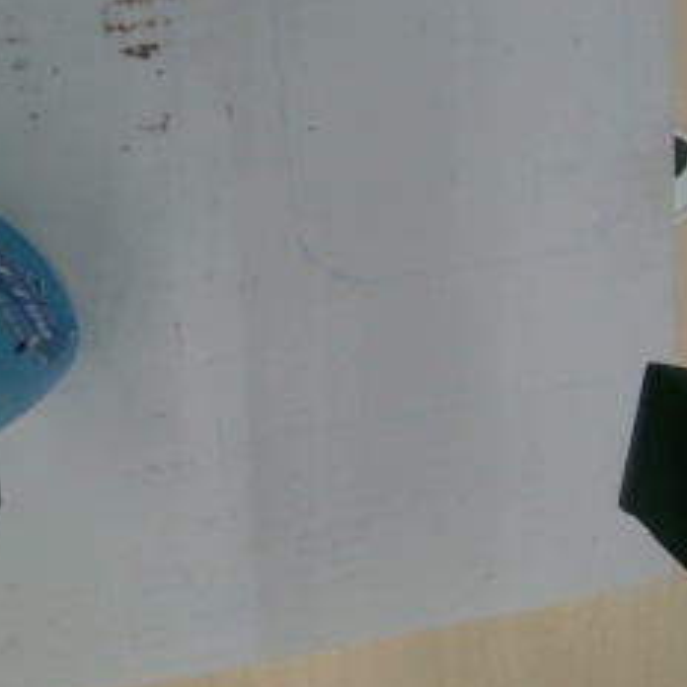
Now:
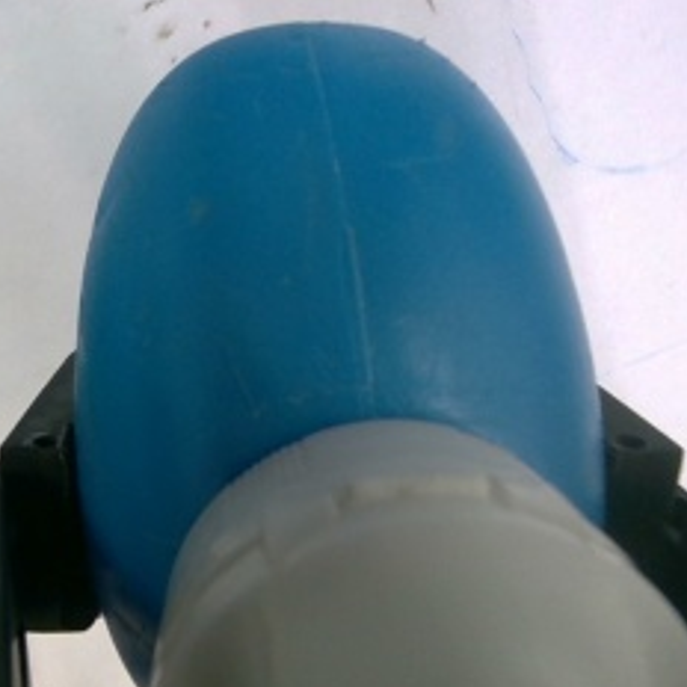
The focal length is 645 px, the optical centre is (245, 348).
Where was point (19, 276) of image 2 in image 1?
out of view
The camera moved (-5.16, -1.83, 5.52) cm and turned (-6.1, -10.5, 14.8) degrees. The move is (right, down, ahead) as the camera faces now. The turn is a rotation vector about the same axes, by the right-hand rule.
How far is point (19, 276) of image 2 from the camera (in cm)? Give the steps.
In image 1: out of view, so can't triangulate
Depth by eye ≈ 24.8 cm
